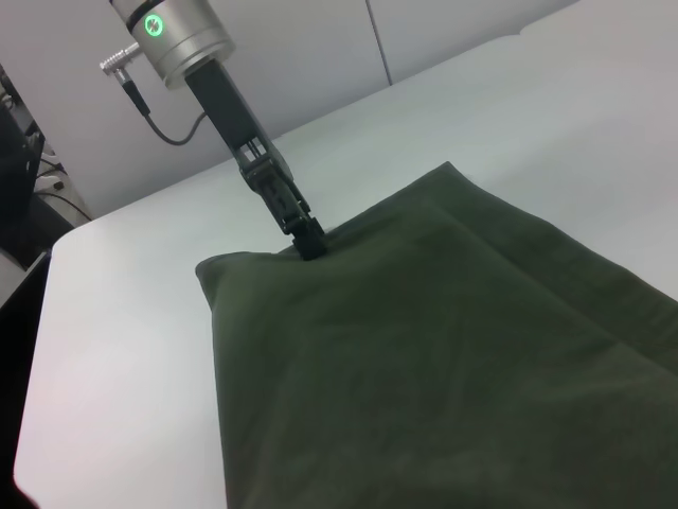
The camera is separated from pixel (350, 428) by 0.326 meters.
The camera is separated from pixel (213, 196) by 0.684 meters.
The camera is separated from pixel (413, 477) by 0.291 meters.
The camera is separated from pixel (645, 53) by 0.610 meters.
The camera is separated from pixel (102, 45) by 0.700 meters.
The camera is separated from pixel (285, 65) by 0.767 meters.
